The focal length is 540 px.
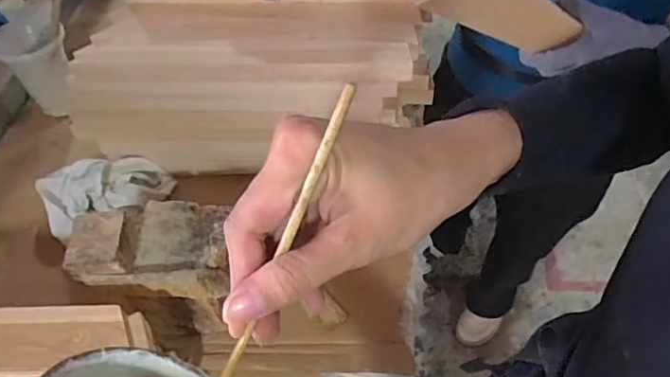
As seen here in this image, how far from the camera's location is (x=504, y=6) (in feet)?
1.799

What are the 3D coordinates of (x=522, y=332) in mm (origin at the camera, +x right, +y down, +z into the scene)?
(493, 379, 1391)

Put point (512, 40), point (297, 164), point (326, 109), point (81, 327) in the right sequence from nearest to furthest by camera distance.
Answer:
point (297, 164), point (81, 327), point (512, 40), point (326, 109)

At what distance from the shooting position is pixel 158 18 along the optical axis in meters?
0.777

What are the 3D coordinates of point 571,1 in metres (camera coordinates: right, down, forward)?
(0.257, -0.204, 0.574)

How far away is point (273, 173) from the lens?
9.02 inches

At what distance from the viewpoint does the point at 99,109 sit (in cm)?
78.7

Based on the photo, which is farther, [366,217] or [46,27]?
[46,27]

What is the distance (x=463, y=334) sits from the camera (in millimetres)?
1353

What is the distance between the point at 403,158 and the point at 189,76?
0.557 m

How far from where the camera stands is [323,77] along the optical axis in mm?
718

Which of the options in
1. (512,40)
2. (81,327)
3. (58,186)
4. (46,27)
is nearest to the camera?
(81,327)

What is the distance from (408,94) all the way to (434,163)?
620 mm

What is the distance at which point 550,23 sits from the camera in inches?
22.56

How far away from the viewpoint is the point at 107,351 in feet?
0.849

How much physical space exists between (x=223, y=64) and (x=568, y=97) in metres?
0.493

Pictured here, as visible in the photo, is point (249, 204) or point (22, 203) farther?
point (22, 203)

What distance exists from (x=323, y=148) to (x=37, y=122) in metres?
0.905

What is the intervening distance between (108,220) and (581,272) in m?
1.318

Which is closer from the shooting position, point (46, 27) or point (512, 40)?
point (512, 40)

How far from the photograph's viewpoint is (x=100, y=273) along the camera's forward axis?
1.939 feet

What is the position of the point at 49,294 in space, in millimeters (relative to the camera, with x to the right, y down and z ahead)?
(-378, 141, 753)

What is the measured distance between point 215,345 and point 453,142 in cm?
53.9
